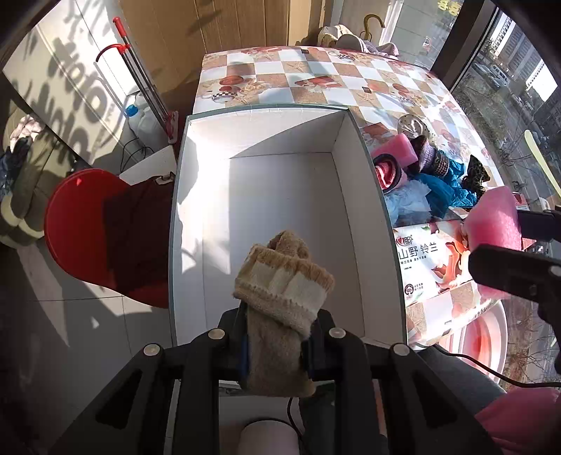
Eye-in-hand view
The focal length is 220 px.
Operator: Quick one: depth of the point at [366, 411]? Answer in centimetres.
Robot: 4.1 cm
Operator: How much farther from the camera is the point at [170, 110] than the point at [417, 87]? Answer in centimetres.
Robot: 49.0 cm
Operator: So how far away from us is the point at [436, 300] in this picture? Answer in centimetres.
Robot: 25.3 cm
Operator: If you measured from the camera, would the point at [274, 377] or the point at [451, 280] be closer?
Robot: the point at [274, 377]
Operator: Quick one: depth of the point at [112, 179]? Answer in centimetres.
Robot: 47.3 cm
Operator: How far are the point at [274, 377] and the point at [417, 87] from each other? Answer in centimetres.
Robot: 71.6 cm
